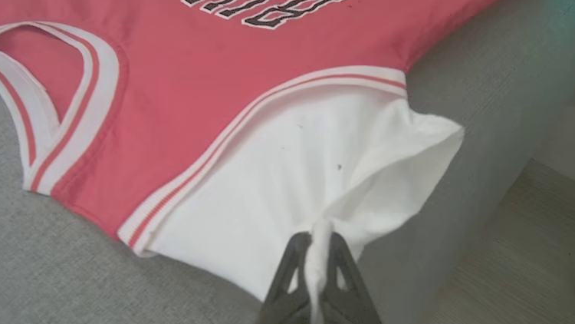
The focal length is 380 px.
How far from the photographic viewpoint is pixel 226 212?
157 mm

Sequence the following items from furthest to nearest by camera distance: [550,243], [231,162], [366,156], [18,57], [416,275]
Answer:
[550,243] > [18,57] > [416,275] > [231,162] > [366,156]

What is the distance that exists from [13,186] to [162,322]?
102 millimetres

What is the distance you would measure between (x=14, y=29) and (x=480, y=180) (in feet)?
1.084

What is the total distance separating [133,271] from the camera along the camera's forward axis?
0.172m

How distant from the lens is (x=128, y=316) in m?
0.164

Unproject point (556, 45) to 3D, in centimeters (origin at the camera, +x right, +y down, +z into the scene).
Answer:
(21.4, -9.3, 28.6)

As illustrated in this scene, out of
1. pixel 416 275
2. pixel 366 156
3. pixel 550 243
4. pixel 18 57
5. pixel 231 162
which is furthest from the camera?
pixel 550 243

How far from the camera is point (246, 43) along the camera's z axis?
23.5cm

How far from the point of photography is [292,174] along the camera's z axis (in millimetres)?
149

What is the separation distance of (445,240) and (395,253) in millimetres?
51

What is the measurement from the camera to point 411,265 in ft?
0.692

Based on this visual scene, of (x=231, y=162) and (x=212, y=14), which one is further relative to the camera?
(x=212, y=14)

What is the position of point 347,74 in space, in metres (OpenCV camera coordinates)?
(0.029, -0.042, 0.183)

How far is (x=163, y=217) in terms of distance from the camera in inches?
6.67

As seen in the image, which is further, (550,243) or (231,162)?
(550,243)

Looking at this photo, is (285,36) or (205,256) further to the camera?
(285,36)

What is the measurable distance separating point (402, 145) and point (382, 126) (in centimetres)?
1.6

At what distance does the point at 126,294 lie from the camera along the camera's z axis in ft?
0.550

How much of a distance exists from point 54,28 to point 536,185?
71.3 centimetres

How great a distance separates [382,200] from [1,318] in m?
0.167

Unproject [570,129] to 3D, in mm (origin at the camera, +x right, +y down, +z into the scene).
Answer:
(559, -66, 703)

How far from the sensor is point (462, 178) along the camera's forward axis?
0.230 m
